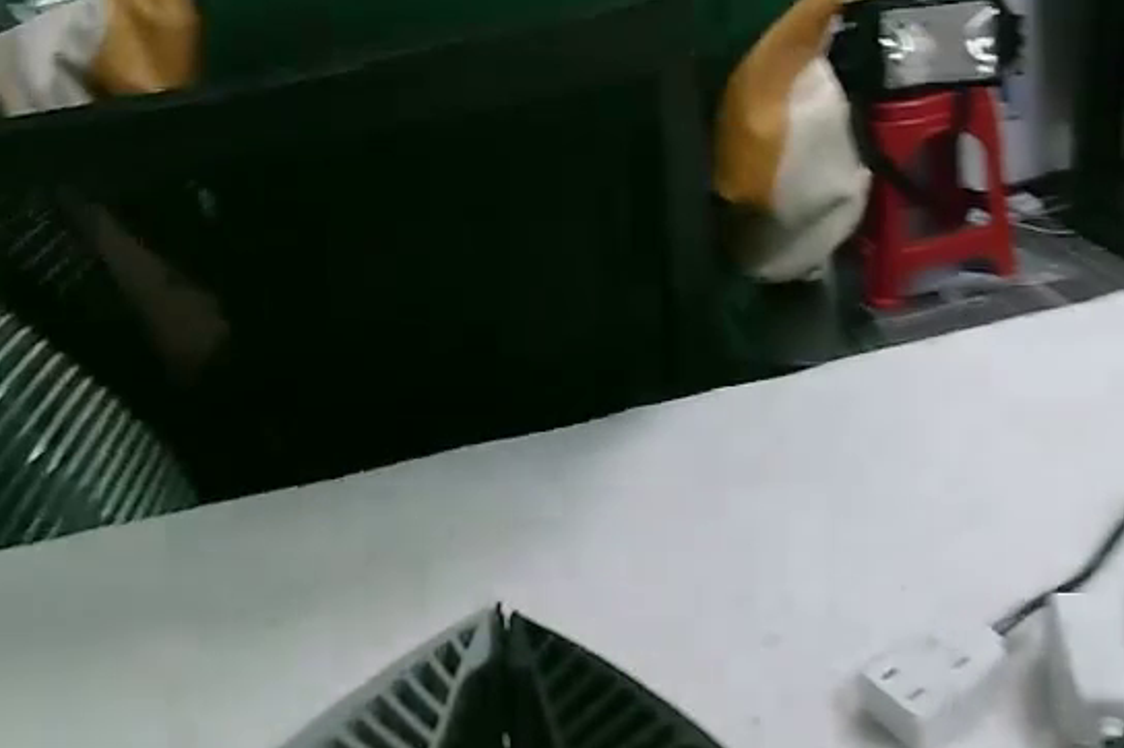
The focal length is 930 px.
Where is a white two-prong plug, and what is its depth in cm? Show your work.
Position in the image: (926, 689)
Opposite edges: (872, 717), (1005, 651)
Apparent size = sqrt((1005 - 872)^2 + (717 - 651)^2) = 148 px
Physical size: about 5.3 cm
Distance = focal length * physical size / apparent size = 930 * 5.3 / 148 = 33.3 cm
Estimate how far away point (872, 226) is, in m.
2.09
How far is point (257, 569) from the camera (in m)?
0.52
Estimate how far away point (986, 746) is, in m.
0.33
